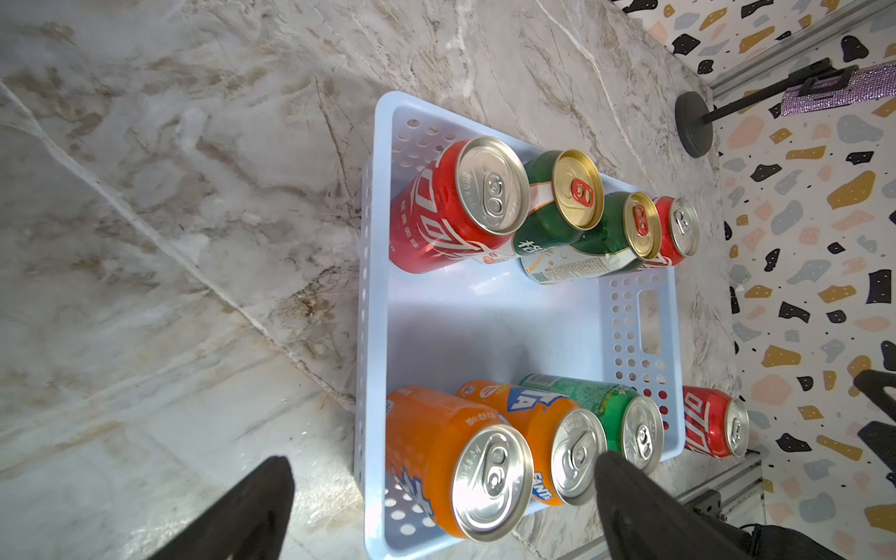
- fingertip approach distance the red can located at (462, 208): 10.7 cm
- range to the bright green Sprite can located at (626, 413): 22.4 cm
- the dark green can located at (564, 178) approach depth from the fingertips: 16.1 cm
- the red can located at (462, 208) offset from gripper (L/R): right by 1.1 cm
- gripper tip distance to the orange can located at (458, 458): 6.3 cm
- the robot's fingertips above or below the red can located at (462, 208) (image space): below
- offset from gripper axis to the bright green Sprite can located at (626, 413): right by 13.2 cm, then down by 8.6 cm
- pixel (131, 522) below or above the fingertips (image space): below
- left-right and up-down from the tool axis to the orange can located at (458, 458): right by 0.8 cm, then down by 4.8 cm
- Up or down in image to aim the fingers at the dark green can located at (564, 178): up
